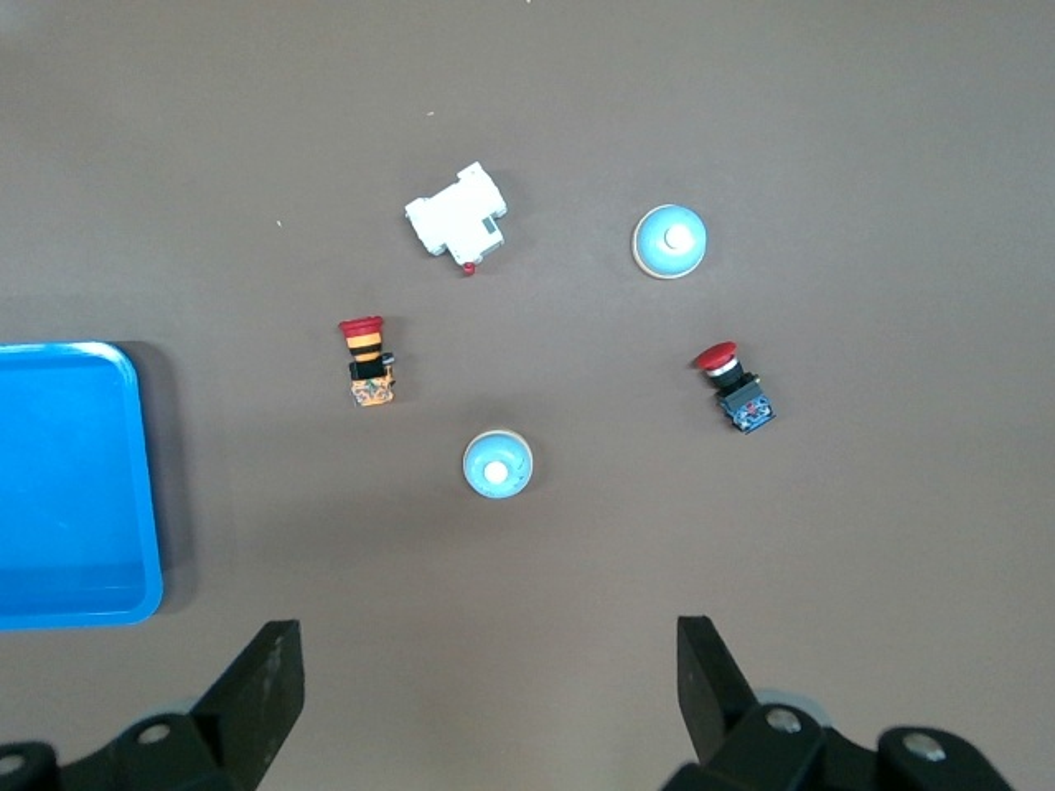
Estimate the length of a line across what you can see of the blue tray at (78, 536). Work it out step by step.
True size ≈ 26.2 cm
Edge pixels: (81, 343), (81, 625)
Size in the image = 625 − 343 = 282 px
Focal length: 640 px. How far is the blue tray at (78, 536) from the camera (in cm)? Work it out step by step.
Distance from the camera = focal length × true size ÷ size in the image = 640 × 26.2 ÷ 282 = 59.5 cm
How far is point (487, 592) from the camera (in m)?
0.612
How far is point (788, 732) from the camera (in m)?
0.101
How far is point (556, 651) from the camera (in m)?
0.618
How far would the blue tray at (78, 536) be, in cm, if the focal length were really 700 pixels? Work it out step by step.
Distance from the camera = focal length × true size ÷ size in the image = 700 × 26.2 ÷ 282 = 65.0 cm
